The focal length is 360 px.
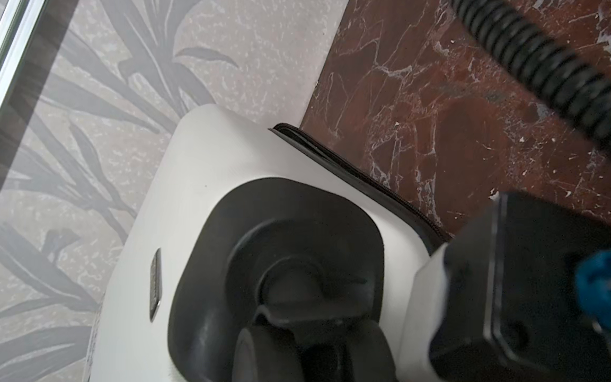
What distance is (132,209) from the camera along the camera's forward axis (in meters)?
0.573

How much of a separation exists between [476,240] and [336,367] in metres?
0.046

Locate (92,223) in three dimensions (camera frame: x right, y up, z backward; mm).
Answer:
(-315, -47, -551)

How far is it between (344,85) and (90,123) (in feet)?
1.225

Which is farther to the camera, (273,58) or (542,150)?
(273,58)

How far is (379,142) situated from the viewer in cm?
44.9

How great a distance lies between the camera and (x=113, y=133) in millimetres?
550

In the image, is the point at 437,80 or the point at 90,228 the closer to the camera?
the point at 437,80

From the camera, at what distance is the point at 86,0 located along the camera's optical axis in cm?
51.4

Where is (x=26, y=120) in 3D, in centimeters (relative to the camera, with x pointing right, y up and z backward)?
(-36.5, 8.6, -49.9)

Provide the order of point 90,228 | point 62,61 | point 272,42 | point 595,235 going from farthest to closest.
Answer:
point 272,42
point 90,228
point 62,61
point 595,235

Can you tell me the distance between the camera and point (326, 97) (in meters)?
0.594

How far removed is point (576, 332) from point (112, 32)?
0.615 meters

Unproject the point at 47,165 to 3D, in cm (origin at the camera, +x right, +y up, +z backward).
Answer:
(-35.3, 3.2, -51.6)

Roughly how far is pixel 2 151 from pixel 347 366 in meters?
0.577

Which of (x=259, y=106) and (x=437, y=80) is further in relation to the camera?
(x=259, y=106)

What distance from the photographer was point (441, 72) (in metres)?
0.402

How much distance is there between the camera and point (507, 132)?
310 millimetres

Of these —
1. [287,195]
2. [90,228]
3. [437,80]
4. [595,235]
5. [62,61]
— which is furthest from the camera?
[90,228]

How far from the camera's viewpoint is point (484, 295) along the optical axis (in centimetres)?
6.6

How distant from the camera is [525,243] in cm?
7.0

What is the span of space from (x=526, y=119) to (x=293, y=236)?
0.268 metres

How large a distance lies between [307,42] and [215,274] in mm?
612
